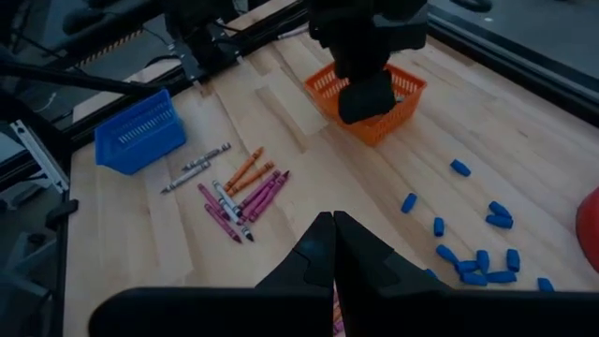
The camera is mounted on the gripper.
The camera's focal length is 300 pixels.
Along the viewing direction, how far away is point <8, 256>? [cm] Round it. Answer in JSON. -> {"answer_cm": 153}
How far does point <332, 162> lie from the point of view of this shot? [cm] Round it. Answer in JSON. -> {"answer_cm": 45}
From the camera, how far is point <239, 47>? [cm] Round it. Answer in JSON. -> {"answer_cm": 67}
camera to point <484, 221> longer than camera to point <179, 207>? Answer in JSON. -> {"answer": false}
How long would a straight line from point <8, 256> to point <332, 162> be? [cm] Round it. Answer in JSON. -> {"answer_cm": 192}
